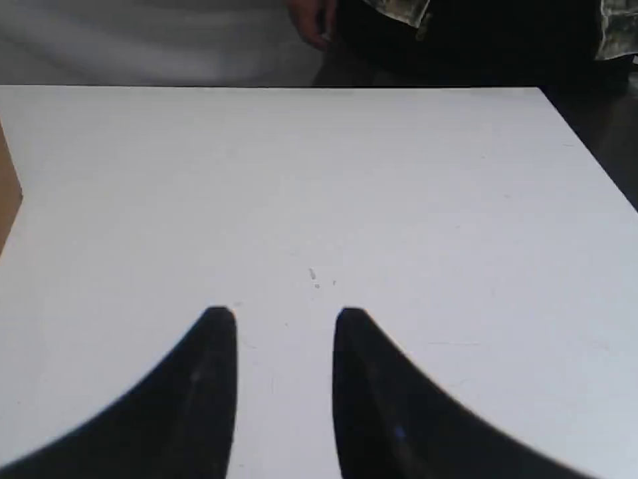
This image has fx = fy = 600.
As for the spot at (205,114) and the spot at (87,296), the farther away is the spot at (205,114).
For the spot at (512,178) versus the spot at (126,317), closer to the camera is the spot at (126,317).
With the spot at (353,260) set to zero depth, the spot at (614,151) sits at 0.628 meters.
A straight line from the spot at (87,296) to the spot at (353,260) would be 0.157 meters long.
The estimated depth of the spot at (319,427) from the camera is 0.278 meters.
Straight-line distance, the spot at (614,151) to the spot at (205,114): 0.742 meters.
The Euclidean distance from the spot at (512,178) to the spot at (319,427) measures 0.275 meters.
